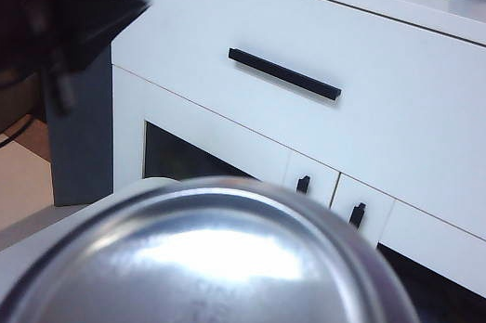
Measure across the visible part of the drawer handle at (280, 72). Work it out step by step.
Real size ≈ 14.2 cm
Edges: (229, 52), (338, 95)
Apparent size = √((338 − 229)² + (95 − 52)²) = 117 px
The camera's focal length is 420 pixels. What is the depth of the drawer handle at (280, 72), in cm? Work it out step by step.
Depth = focal length × real size ÷ apparent size = 420 × 14.2 ÷ 117 = 51.0 cm
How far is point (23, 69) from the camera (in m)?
0.30
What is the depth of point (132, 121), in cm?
64.7
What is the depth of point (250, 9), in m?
0.48
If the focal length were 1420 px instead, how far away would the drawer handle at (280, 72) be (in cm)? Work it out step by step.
Depth = focal length × real size ÷ apparent size = 1420 × 14.2 ÷ 117 = 172.3 cm
